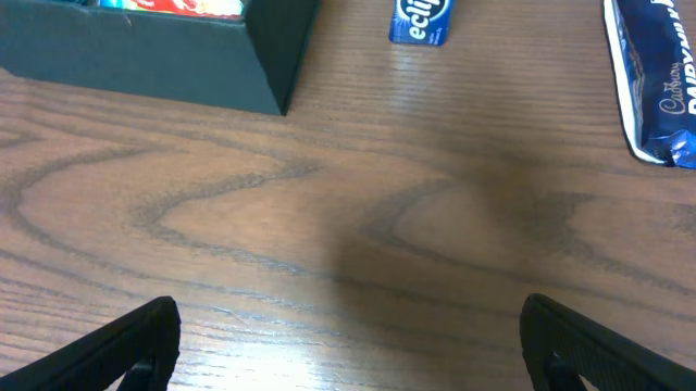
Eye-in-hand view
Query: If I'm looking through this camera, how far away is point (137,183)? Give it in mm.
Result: 220 mm
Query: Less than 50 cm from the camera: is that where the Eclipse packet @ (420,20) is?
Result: yes
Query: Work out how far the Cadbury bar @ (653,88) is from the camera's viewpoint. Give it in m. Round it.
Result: 0.20 m
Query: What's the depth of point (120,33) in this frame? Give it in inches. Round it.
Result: 7 in
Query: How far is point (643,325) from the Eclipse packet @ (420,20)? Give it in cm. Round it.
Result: 21 cm
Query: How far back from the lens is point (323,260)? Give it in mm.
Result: 197 mm
